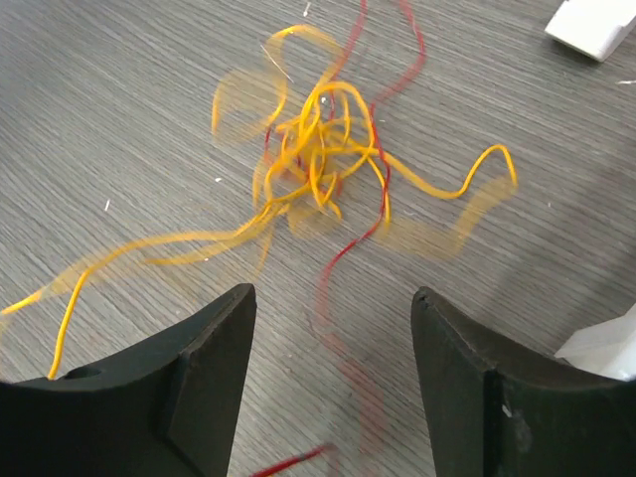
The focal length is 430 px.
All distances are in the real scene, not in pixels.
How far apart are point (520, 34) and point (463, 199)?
3.88 inches

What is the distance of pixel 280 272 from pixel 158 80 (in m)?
0.153

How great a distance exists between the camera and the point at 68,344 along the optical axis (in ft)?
0.763

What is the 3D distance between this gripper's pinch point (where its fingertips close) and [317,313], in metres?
0.057

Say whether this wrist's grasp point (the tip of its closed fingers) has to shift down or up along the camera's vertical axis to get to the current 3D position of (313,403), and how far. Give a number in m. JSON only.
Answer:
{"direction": "down", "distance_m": 0.054}

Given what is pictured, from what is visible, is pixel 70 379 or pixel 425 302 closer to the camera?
pixel 70 379

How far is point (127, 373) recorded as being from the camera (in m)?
0.075

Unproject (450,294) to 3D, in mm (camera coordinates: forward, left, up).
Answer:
(191, -60, -25)

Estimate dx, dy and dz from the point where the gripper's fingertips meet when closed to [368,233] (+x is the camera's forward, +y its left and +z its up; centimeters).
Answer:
(6.1, -2.0, 2.3)

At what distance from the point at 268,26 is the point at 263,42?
0.012 m

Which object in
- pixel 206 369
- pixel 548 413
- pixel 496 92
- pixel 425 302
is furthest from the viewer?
pixel 496 92

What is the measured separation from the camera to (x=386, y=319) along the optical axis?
195 millimetres

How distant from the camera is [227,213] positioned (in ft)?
0.763

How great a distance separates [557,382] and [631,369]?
5.3 centimetres

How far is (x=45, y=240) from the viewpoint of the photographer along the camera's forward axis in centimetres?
25.7

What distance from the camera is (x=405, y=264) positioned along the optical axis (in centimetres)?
20.0

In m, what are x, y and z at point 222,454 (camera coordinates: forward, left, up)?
(0.110, 0.025, -0.056)

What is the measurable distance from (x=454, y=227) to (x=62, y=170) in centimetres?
23.6

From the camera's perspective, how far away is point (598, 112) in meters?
0.199

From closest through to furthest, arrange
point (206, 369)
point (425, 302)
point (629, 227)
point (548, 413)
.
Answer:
point (548, 413), point (206, 369), point (425, 302), point (629, 227)

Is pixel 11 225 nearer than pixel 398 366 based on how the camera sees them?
No

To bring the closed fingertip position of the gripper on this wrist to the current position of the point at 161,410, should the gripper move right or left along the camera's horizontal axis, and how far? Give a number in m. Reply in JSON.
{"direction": "left", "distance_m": 0.031}

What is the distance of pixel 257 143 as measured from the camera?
0.793 feet

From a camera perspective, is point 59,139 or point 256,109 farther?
point 59,139

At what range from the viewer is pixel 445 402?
10.2 centimetres

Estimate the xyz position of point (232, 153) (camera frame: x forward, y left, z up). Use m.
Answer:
(0.244, 0.048, 0.047)

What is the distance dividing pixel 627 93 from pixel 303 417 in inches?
8.48
